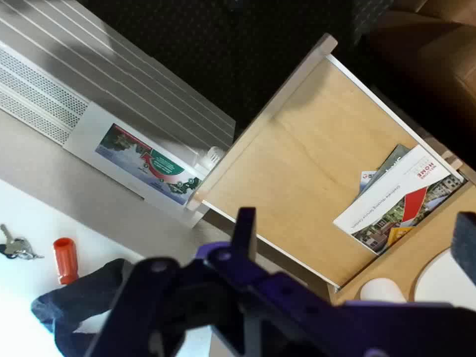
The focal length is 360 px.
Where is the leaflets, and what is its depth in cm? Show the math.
Position in the image: (399, 198)
Edge pixels: (355, 237), (439, 163)
Size in pixels = sqrt((439 - 355)^2 + (237 - 163)^2) = 112 px
True size: about 22.1 cm
Depth = focal length * true size / size in pixels = 360 * 22.1 / 112 = 71.0 cm
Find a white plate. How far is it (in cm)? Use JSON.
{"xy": [444, 284], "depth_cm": 76.6}
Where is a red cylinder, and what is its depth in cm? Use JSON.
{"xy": [66, 260], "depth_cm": 59.2}
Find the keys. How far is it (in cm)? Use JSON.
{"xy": [15, 244], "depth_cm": 59.4}
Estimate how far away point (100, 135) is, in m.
0.703
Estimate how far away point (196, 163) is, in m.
0.756
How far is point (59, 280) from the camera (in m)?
0.612
